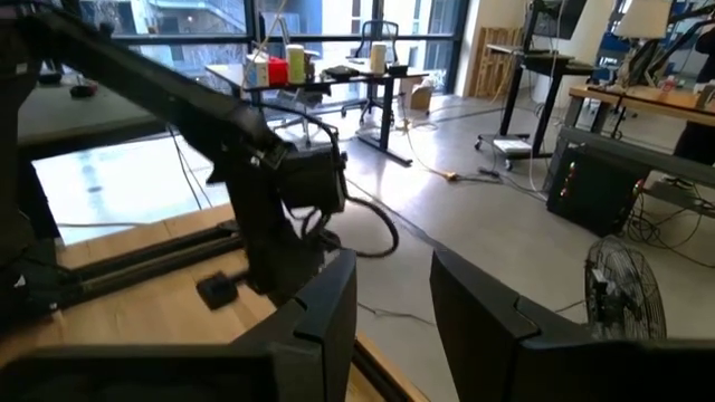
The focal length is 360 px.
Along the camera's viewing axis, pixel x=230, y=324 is 55 cm out.
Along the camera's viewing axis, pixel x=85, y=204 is 235 cm out.
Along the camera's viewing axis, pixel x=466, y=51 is 523 cm out.
